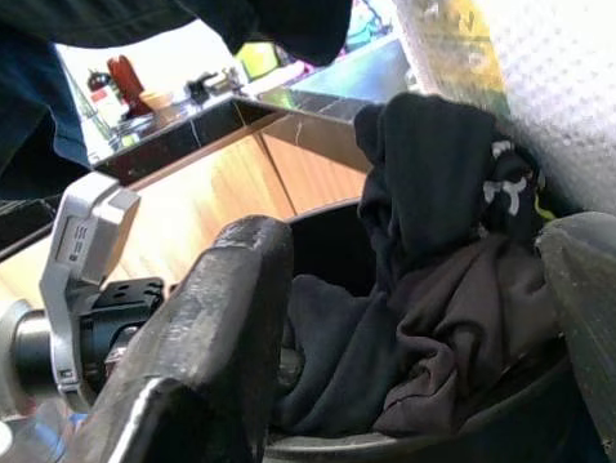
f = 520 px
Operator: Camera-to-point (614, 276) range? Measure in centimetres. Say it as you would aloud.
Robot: Seven centimetres.
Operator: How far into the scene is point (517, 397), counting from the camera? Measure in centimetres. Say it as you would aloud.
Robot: Twenty-one centimetres.
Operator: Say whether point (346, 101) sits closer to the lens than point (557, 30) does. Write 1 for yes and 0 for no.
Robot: 0
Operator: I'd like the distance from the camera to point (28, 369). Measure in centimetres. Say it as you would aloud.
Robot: Twenty-six centimetres.
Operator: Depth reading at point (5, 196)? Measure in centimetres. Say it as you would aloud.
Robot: Fifty-one centimetres.
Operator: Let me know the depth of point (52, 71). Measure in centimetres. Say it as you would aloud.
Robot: Fifty-three centimetres.
